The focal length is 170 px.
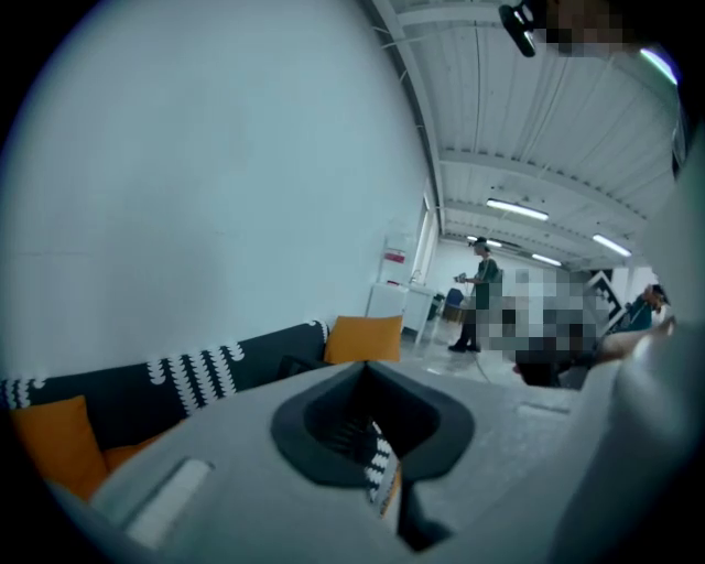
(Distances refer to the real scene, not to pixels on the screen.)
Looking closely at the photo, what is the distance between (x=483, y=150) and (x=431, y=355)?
312.5 cm

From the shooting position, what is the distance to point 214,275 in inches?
16.68

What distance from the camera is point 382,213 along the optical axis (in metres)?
1.36

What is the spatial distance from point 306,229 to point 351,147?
58.7 centimetres

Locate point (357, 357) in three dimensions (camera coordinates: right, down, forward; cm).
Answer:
(-0.4, 36.1, 74.9)

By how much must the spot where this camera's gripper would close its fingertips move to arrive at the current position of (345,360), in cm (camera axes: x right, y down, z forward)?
(-6.9, 32.2, 63.3)

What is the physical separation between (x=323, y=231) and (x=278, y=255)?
0.28 m

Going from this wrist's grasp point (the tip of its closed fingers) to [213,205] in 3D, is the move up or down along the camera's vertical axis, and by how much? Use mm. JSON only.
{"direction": "up", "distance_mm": 275}

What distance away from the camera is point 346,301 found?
118.3 centimetres

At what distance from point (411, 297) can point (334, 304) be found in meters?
1.72

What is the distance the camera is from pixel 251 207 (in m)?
0.48

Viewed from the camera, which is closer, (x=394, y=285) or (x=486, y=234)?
(x=394, y=285)

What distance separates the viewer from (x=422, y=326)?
2.45m

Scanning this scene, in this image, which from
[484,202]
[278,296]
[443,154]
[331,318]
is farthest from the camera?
[484,202]

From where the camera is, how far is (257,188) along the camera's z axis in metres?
0.47

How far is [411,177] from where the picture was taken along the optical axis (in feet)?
5.98

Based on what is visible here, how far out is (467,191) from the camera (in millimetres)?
3036

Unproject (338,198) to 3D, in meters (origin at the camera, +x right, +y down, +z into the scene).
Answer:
(-0.106, -0.450, 0.848)

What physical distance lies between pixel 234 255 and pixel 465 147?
3091 millimetres

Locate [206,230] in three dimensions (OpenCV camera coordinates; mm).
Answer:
(-440, -147, 374)

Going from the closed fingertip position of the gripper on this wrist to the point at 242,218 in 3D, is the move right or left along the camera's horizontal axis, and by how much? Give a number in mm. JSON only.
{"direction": "left", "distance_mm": 386}

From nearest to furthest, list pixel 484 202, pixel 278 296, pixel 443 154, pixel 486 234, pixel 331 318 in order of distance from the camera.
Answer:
pixel 278 296, pixel 331 318, pixel 443 154, pixel 484 202, pixel 486 234

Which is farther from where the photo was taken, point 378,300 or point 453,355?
point 453,355

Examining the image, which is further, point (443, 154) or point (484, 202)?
point (484, 202)

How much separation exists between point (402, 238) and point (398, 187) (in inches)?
22.20

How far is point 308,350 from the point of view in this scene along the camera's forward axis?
780 millimetres

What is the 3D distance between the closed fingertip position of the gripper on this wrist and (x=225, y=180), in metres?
0.60
